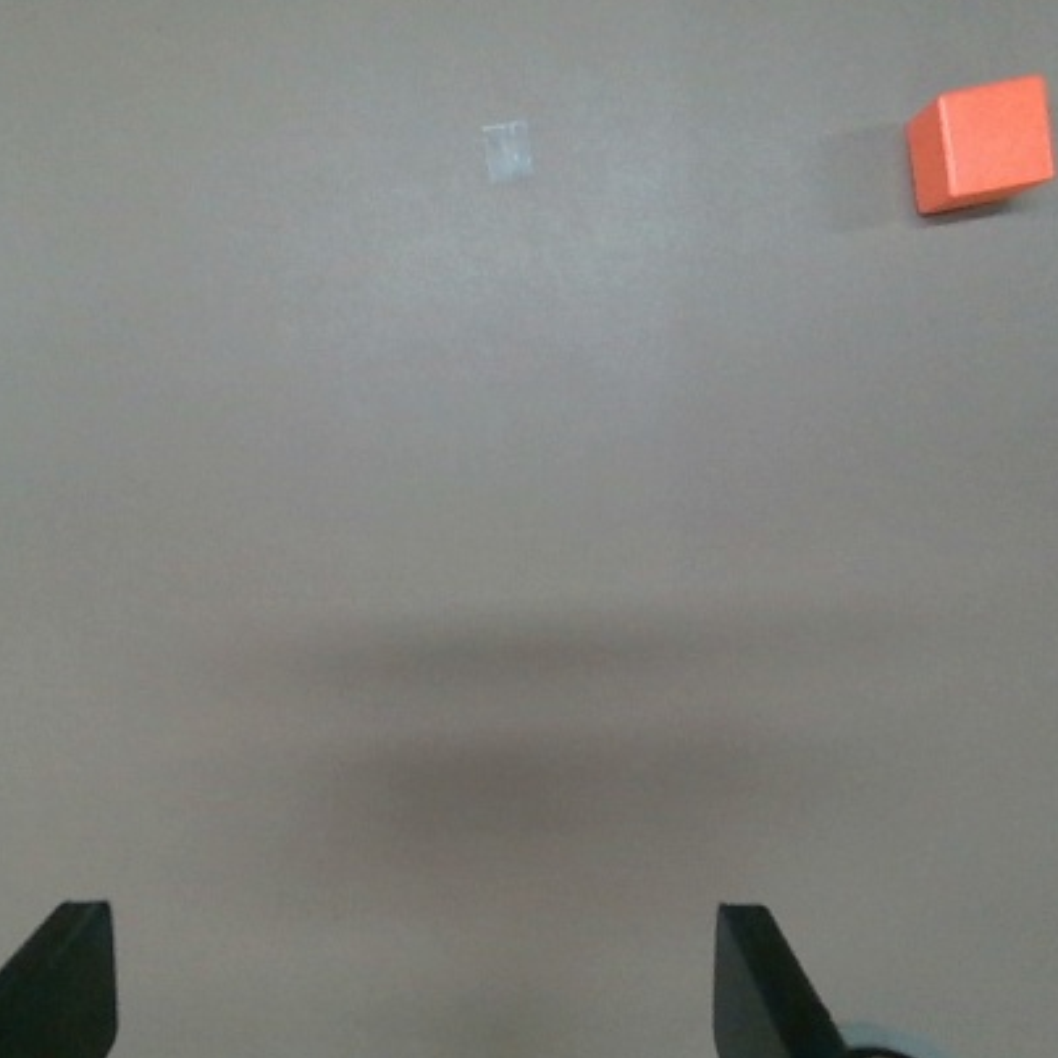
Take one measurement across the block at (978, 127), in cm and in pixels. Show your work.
Physical size ≈ 5.4 cm
Edges: (970, 86), (992, 200)
Size in the image = √((992 − 970)² + (200 − 86)²) = 116 px
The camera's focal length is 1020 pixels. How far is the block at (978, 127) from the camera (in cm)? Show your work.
Distance = focal length × physical size ÷ size in the image = 1020 × 5.4 ÷ 116 = 47.5 cm
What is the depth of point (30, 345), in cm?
57.4
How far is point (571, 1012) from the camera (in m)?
0.60
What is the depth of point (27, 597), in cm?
59.4
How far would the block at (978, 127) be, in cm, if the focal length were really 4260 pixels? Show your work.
Distance = focal length × physical size ÷ size in the image = 4260 × 5.4 ÷ 116 = 198.3 cm
